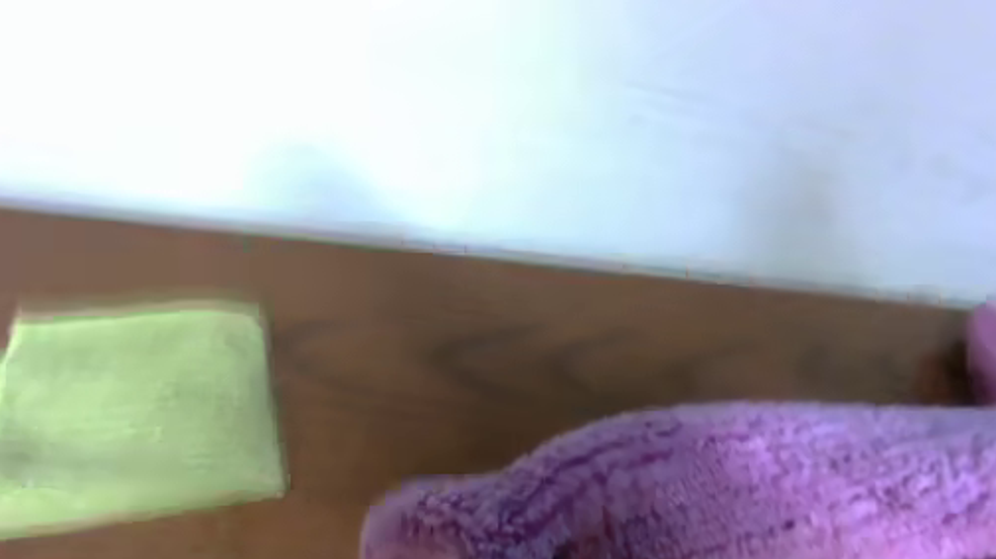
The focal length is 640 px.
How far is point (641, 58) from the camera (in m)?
0.448
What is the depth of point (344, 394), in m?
0.429
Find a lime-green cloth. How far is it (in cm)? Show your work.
Location: (111, 415)
Endpoints: (92, 313), (122, 520)
Apparent span = √((122 − 92)² + (520 − 313)²) = 209 px
Real span ≈ 12.2 cm
Depth = focal length × real span ÷ apparent span = 640 × 12.2 ÷ 209 = 37.4 cm
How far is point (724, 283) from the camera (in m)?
0.588
